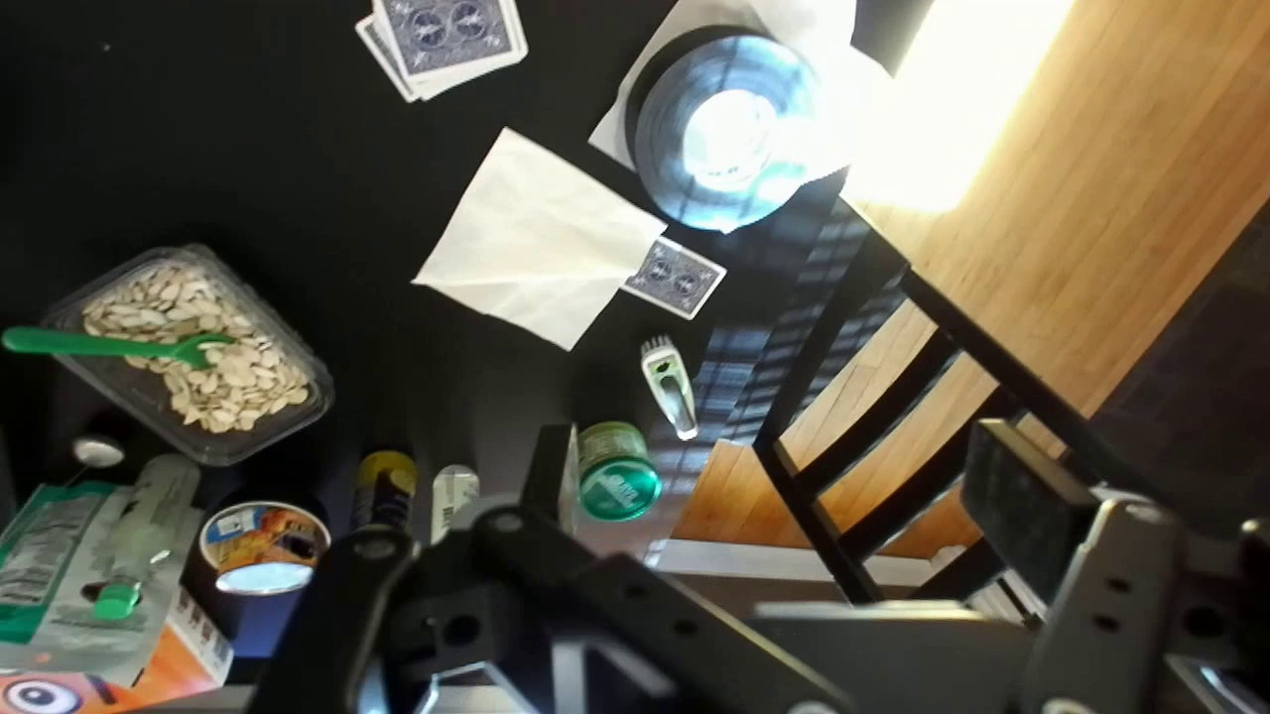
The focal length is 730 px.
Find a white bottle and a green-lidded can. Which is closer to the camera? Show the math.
White bottle: at (143, 536), depth ≈ 62.5 cm
Green-lidded can: at (619, 489), depth ≈ 75.2 cm
Compare the depths: 62.5 < 75.2
Closer to the camera: white bottle
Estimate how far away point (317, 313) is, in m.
0.645
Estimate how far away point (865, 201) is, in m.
1.621
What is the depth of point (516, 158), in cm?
60.0
